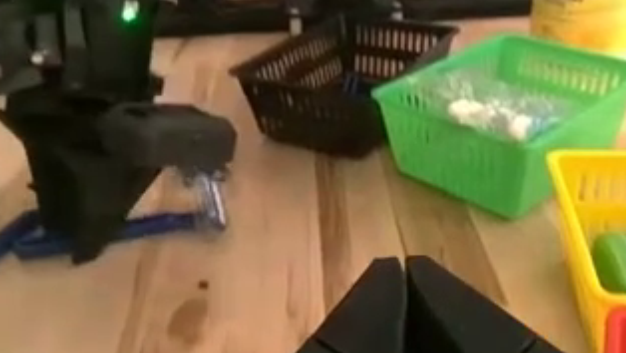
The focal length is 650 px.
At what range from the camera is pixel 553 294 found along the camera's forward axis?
31.0cm

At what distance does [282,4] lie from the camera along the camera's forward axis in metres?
0.71

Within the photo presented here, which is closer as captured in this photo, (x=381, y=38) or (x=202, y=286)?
(x=202, y=286)

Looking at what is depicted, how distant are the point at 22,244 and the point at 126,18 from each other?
144 millimetres

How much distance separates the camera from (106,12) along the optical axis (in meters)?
0.31

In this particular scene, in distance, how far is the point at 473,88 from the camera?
1.051ft

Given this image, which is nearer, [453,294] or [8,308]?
[453,294]

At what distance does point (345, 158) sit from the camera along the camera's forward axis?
44.1 centimetres

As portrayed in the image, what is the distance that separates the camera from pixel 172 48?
2.187 ft

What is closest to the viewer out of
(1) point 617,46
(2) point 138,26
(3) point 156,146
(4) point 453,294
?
(4) point 453,294

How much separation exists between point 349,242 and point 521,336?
28.5 cm

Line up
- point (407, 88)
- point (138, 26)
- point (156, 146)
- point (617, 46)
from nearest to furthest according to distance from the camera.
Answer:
point (156, 146)
point (138, 26)
point (407, 88)
point (617, 46)

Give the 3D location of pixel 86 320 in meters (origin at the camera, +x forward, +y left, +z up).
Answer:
(0.318, 0.108, -0.069)

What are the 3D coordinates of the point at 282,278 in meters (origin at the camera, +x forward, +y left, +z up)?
(0.335, 0.015, -0.052)

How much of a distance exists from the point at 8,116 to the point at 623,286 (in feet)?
1.04

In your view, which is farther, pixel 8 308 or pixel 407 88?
pixel 407 88

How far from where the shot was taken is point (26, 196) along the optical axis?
424mm

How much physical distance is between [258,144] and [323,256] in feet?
0.47

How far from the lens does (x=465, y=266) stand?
0.33m

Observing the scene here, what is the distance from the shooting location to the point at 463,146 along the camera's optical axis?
1.157ft

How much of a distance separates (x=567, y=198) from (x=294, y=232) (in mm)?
153

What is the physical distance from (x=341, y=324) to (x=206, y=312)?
25.0cm

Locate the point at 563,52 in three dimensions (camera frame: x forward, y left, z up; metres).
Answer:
(0.442, -0.174, 0.086)
